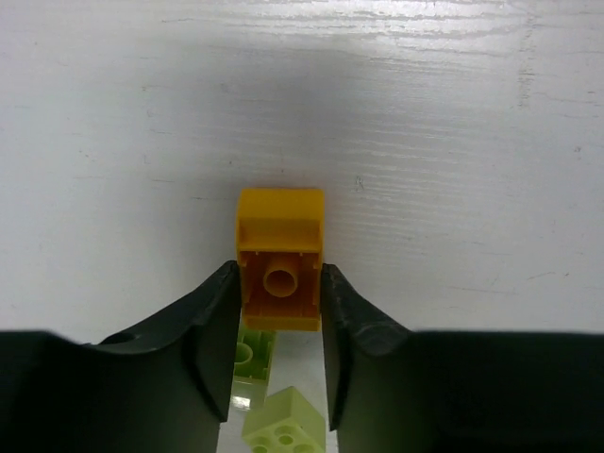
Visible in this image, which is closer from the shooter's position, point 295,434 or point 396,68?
point 396,68

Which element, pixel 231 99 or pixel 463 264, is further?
pixel 463 264

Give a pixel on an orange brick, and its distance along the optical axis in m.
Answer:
(279, 269), 0.135 m

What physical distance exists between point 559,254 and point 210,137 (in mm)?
148

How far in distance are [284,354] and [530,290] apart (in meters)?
0.12

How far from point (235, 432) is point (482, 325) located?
0.483 ft

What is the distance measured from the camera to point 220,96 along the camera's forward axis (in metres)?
0.13

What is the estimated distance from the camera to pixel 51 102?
13.9cm

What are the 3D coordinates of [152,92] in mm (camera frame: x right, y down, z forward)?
(-52, -51, 135)

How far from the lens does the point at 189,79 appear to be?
13.2 cm

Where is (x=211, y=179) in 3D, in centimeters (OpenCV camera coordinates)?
(-3.3, -2.0, 14.7)

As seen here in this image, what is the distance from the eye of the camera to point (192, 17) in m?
0.12

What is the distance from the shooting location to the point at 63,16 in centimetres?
12.6

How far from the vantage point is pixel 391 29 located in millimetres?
121

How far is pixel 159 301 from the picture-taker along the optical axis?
0.17m

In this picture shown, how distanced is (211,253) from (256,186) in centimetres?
3.7

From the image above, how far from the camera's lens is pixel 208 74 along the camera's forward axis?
0.430 feet

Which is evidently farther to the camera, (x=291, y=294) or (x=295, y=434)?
(x=295, y=434)
